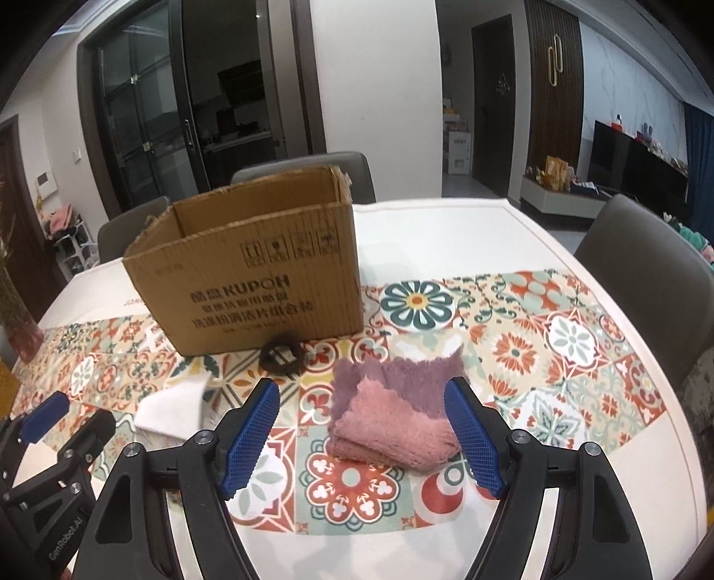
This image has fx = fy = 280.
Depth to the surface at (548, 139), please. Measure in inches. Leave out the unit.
66.9
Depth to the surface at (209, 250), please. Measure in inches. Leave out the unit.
8.0
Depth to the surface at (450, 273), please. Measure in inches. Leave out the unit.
14.8
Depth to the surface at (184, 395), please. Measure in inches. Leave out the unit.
8.5
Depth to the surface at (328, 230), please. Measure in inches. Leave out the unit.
8.4
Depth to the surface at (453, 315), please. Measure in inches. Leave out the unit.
12.4
